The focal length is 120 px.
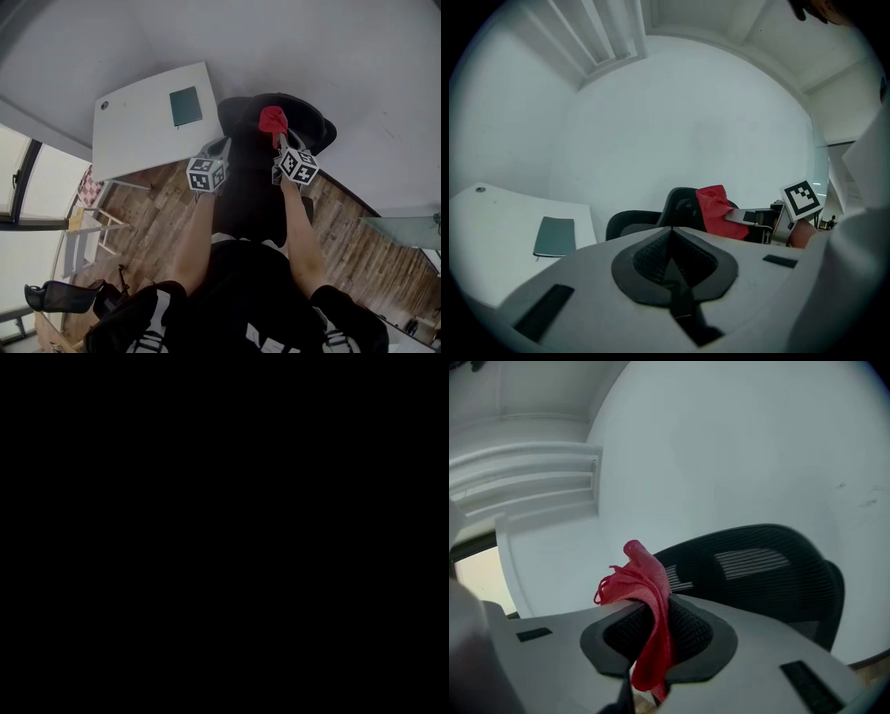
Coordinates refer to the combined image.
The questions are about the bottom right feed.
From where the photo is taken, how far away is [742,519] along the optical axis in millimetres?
372

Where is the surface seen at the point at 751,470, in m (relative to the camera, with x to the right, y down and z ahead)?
(0.264, -0.212, 0.308)

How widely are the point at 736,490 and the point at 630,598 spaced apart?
42.7 cm

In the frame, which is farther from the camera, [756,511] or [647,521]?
[647,521]

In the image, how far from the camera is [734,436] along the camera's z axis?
0.298m

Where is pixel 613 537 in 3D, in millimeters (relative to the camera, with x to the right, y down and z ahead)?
(-505, -3, 1018)

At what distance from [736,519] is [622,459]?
0.767 metres

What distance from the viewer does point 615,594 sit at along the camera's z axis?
0.109 metres

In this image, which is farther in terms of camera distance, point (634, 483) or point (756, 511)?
point (634, 483)

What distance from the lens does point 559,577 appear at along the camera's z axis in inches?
30.26

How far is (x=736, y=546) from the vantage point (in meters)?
0.148

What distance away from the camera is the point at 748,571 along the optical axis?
139 mm

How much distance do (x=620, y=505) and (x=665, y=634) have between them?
872 millimetres

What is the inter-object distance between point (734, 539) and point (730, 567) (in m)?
0.039

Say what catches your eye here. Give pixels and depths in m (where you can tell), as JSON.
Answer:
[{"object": "crumpled red cloth", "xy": [646, 583], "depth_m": 0.108}, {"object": "black mesh-backed office chair", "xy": [770, 574]}]

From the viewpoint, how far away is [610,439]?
0.701 m

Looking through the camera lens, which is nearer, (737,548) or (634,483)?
(737,548)

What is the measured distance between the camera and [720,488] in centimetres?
39.1
